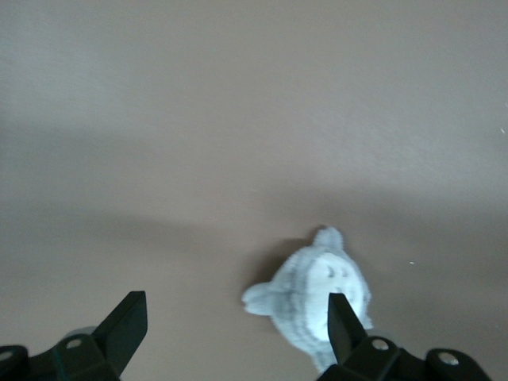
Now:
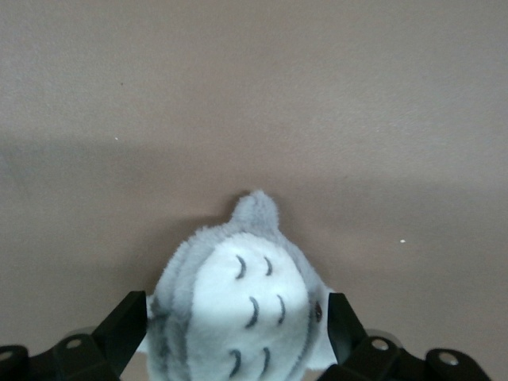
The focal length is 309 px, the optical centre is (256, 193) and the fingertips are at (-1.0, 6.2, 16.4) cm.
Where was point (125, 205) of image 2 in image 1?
[254, 228]
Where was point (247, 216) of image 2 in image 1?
[327, 242]
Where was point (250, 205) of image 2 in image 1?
[328, 235]
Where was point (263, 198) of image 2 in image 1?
[335, 232]
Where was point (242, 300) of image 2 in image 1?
[332, 287]
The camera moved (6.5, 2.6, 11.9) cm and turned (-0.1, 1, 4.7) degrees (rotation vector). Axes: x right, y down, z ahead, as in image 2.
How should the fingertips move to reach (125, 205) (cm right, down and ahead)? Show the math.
Match in image 1: (254, 228)
Lens distortion: small
Corrected for the turn = (254, 228) rotated by (0.1, -1, -4.7) degrees = (251, 228)
Shift in x = 251 − 125 = 126 px
Pixels from centre = 251 − 256 = -5 px
Depth = (focal length × move right − pixels from centre × move ahead) / shift = (309 × 6.5 − (-5) × 11.9) / 126 = (2008.5 − (-59.5)) / 126 = 2068 / 126 = 16.4 cm
Right of the camera = (x − centre x) × depth / focal length = (125 − 256) × 16.4 / 309 = -7.0 cm
Down from the camera = (y − centre y) × depth / focal length = (205 − 193) × 16.4 / 309 = 0.6 cm
From the fingertips = (right, down, depth) − fingertips = (-7.0, 0.6, 16.4) − (-1.0, 6.2, 16.4) = (-6.0, -5.6, 0.0) cm
Would the fingertips close on that exact spot? no
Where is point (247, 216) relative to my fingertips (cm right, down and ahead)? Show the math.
Match in image 1: (327, 242)
Lens distortion: small
Corrected for the turn = (327, 242) rotated by (0.1, -1, -4.7) degrees = (325, 236)
Shift in x = 325 − 247 = 78 px
Pixels from centre = 325 − 256 = 69 px
Depth = (focal length × move right − pixels from centre × move ahead) / shift = (309 × 6.5 − 69 × 11.9) / 78 = (2008.5 − 821.1) / 78 = 1187.4 / 78 = 15.2 cm
Right of the camera = (x − centre x) × depth / focal length = (247 − 256) × 15.2 / 309 = -0.4 cm
Down from the camera = (y − centre y) × depth / focal length = (216 − 193) × 15.2 / 309 = 1.1 cm
From the fingertips = (right, down, depth) − fingertips = (-0.4, 1.1, 15.2) − (-1.0, 6.2, 16.4) = (0.6, -5.1, -1.2) cm
Would the fingertips close on that exact spot? no
